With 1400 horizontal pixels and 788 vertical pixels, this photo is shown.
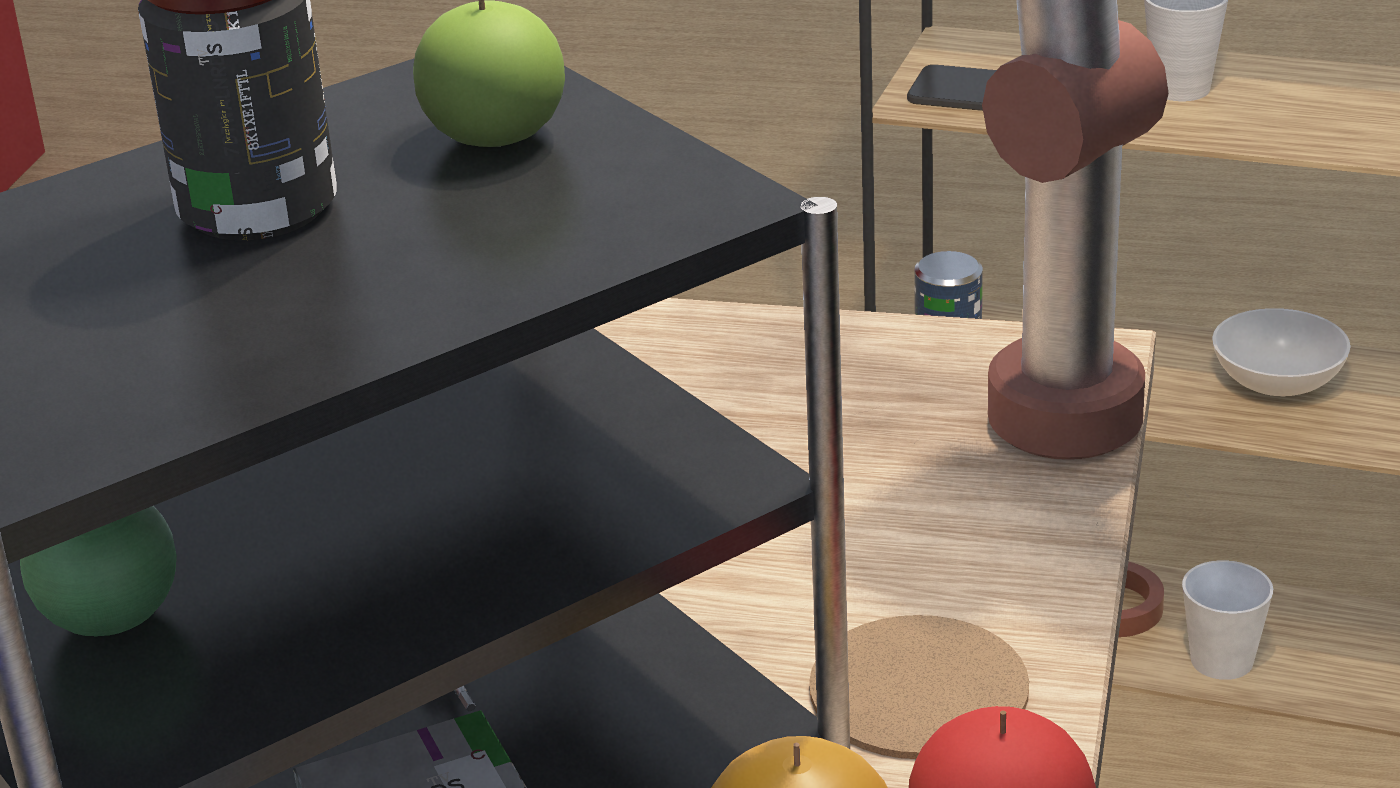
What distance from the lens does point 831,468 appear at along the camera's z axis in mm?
1006

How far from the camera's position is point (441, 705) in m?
1.116

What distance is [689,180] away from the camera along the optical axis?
974mm

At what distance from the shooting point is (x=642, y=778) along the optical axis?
1.066 m

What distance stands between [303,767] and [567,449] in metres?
0.176

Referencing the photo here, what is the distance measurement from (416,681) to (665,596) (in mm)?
293

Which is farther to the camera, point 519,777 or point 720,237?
point 519,777

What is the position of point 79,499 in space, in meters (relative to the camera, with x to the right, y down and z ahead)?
(-0.203, 0.035, 0.801)

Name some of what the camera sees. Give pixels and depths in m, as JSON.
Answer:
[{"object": "ball", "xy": [104, 575], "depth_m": 0.920}]

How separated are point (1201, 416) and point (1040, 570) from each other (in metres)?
1.185

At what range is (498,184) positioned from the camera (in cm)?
97.9

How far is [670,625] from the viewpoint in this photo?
115.9 centimetres

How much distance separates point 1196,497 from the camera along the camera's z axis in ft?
9.095

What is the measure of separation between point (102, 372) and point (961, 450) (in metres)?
0.558

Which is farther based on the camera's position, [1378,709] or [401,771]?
[1378,709]

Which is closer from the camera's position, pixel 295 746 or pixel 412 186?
pixel 295 746

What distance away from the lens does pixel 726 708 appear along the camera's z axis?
1.104m

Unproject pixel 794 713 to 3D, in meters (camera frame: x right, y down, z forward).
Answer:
(0.042, 0.144, 1.098)
